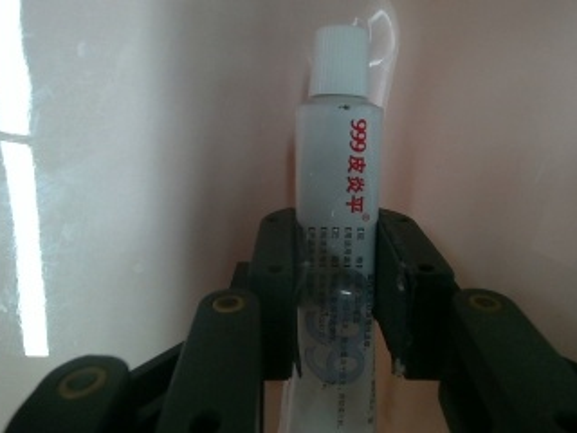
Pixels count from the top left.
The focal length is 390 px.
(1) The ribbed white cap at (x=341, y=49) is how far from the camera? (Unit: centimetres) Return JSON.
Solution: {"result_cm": 9.5}
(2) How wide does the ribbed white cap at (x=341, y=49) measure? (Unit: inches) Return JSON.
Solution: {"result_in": 0.5}
